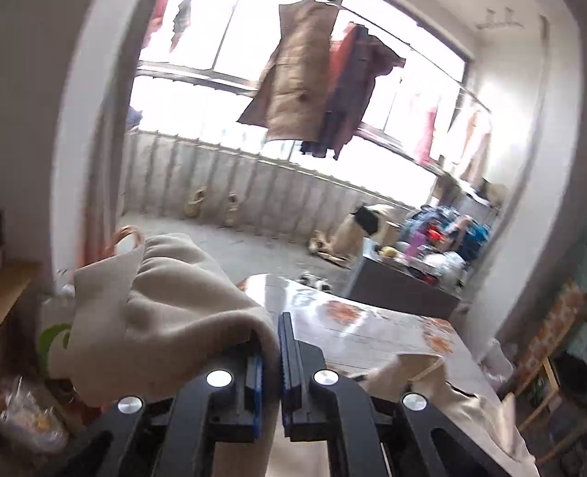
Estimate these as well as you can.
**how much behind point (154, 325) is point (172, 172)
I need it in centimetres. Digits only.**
178

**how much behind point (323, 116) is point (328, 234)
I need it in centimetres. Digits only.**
97

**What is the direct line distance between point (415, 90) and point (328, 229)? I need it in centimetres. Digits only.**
142

